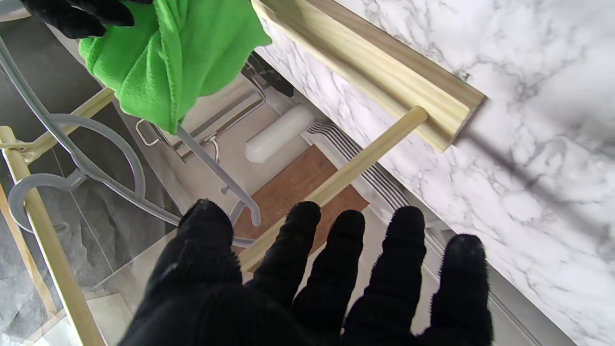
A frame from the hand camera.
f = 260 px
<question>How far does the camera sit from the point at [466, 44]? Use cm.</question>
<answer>17</answer>
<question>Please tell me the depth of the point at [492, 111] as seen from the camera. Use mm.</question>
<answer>188</answer>
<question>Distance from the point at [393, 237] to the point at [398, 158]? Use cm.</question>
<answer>28</answer>
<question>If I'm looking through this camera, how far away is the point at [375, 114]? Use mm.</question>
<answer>338</answer>
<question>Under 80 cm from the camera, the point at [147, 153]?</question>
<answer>Yes.</answer>
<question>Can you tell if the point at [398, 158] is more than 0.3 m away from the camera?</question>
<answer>Yes.</answer>
